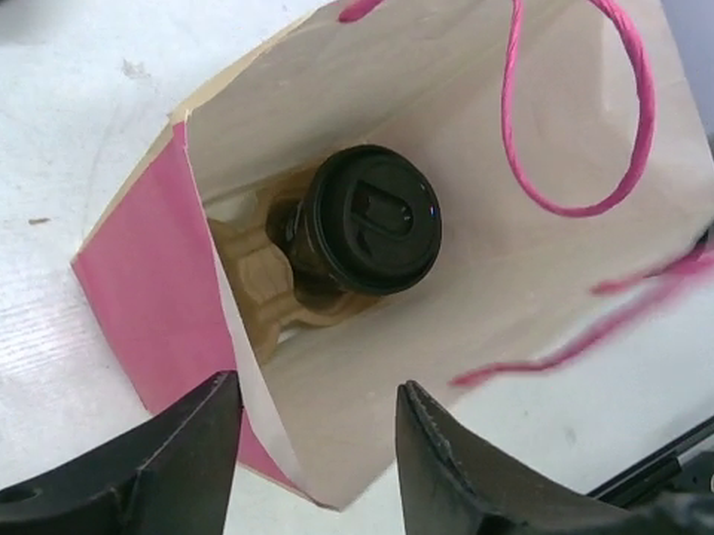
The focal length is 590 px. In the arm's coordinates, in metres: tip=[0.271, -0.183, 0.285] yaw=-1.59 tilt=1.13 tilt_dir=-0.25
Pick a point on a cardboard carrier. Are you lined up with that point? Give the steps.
Cardboard carrier: at (253, 278)
Spot straight below the gripper: (154, 415)
Error right in the picture ≈ 0.045 m
Error up in the picture ≈ 0.085 m
Picture right, in the arm's axes = (cos(yaw), sin(yaw)) = (cos(-1.59), sin(-1.59)) = (-0.019, -1.000)
Picture up, in the arm's axes = (-sin(yaw), cos(yaw)) = (1.000, -0.019)
Move = error right × picture right + error up × picture up = 0.045 × (-0.019, -1.000) + 0.085 × (1.000, -0.019) = (0.084, -0.047) m
Goal = tip + move = (0.271, -0.183) + (0.084, -0.047) = (0.355, -0.230) m
Length of the move = √(0.084² + (-0.047)²) = 0.096 m
Lined up (within 0.02 m)? 0.096 ≥ 0.02, so no
